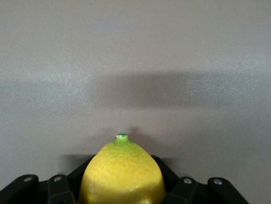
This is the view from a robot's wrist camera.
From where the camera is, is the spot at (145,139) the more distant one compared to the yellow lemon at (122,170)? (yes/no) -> Yes.
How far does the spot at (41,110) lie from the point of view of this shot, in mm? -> Looks like 142 millimeters.
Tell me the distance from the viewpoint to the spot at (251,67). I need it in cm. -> It's about 14 centimeters away.
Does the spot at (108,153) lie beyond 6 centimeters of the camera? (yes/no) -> Yes.
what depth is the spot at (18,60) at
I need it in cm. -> Roughly 14 centimeters.
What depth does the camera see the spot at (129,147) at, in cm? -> I'd estimate 12 centimeters.
